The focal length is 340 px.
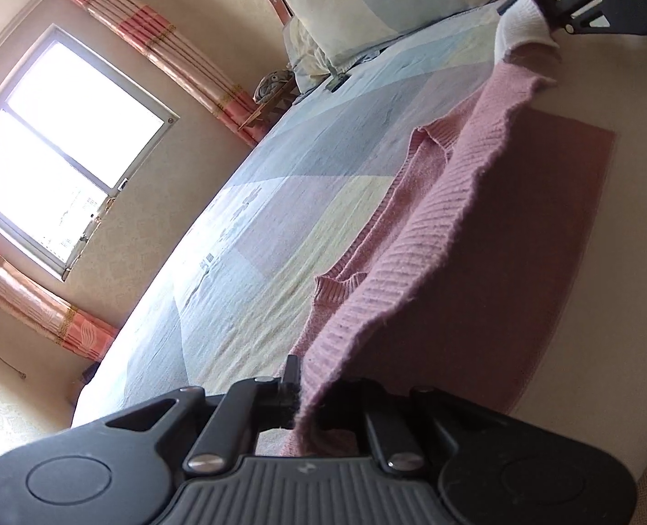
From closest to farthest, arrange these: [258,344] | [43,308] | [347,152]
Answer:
1. [258,344]
2. [347,152]
3. [43,308]

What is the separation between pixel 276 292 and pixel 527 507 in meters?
0.34

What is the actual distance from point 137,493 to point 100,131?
2481 millimetres

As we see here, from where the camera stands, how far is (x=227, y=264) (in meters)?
0.56

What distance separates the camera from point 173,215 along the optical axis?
6.745ft

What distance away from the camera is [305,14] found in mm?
803

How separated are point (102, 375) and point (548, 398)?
4.186 feet

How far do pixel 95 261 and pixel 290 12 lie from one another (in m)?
1.89

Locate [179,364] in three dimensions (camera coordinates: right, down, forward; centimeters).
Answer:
(-21.0, 14.8, 44.9)

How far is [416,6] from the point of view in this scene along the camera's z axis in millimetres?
600

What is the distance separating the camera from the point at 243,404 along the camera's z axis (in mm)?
79

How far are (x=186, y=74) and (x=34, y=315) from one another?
6.064 ft

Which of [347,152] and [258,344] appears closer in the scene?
[258,344]

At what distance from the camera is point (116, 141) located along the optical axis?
1.88 meters

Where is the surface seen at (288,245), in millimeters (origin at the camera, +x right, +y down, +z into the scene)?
(-45, -22, 427)

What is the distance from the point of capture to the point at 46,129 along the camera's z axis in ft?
5.28

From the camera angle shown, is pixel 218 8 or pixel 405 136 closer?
pixel 405 136

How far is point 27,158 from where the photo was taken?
1.59m

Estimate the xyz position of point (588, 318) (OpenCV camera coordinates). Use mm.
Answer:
(131, 24, 127)

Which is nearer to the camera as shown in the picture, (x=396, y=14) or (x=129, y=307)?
(x=396, y=14)

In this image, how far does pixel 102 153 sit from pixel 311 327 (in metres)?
2.30

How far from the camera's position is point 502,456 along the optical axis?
51 mm

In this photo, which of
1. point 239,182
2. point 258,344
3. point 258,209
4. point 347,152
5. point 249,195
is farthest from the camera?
point 239,182
